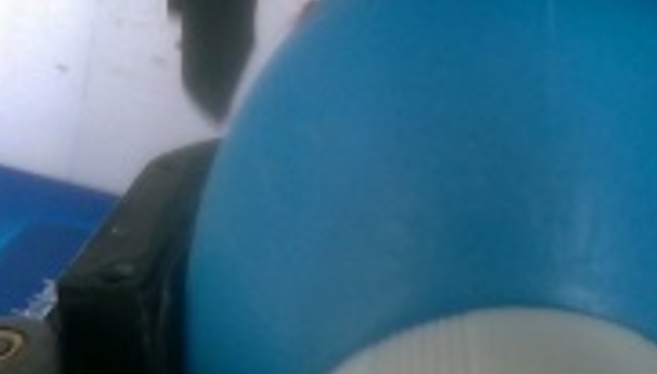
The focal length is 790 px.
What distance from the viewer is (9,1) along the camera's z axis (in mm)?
356

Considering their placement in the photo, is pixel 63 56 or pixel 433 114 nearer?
pixel 433 114

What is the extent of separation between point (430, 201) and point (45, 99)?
337 millimetres

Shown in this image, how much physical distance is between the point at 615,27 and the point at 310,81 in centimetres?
2.9

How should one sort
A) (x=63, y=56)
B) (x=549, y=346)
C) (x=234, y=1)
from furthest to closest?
(x=63, y=56) > (x=234, y=1) > (x=549, y=346)

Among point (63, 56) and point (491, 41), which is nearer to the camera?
point (491, 41)

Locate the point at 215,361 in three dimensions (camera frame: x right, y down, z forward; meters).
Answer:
(-0.011, 0.017, 0.077)

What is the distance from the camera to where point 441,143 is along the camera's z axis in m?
0.068

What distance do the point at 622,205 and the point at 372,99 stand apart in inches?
0.92

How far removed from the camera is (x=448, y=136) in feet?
0.222

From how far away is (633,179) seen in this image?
66mm

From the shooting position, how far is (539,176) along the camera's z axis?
6.6 cm

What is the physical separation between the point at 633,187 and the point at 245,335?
3.7 cm

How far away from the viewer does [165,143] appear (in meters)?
0.372

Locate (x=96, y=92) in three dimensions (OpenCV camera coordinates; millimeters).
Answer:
(-106, -44, 367)

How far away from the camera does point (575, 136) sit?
0.218 ft

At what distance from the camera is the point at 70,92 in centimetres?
36.8

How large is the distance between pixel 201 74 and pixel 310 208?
0.272 ft

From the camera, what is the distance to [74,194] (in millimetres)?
371

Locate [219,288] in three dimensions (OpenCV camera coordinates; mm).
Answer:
(-10, 10, 77)

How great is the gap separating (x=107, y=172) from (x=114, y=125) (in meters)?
0.024

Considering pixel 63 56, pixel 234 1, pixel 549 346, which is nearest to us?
pixel 549 346
